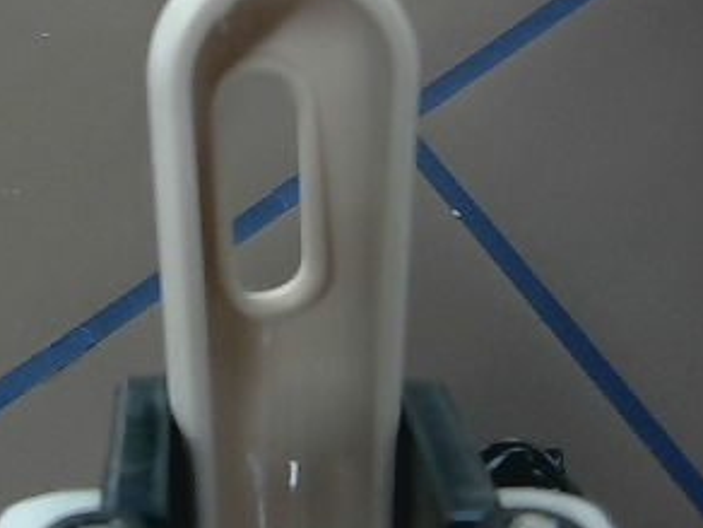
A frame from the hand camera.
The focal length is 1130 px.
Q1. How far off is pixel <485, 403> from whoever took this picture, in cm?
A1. 43.4 centimetres

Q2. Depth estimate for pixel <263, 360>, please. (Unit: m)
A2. 0.153 metres

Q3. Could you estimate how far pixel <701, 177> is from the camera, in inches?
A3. 18.6 inches

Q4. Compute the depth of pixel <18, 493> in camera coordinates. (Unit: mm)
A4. 397 millimetres

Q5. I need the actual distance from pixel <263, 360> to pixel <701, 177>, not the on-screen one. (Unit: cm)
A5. 35.7 centimetres

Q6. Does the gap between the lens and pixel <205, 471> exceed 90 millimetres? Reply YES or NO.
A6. YES

